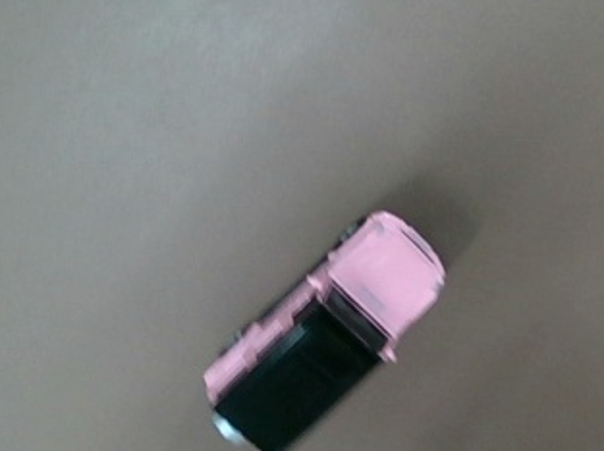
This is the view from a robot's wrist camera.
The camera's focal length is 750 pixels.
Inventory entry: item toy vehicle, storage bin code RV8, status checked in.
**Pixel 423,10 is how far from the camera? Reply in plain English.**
From the lens, pixel 423,10 is about 362 mm away.

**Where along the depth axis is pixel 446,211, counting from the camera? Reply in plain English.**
By my estimate, pixel 446,211 is 380 mm from the camera.

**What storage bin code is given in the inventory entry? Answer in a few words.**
Bin code RV8

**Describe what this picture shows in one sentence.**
A pink toy car with a black roof sits on a plain grey-brown surface, seen from above.

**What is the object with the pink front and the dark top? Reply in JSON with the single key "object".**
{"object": "toy car"}

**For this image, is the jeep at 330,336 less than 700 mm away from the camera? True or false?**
true

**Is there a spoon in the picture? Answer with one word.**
No

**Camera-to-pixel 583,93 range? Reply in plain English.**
Pixel 583,93 appears at a camera distance of 369 mm.

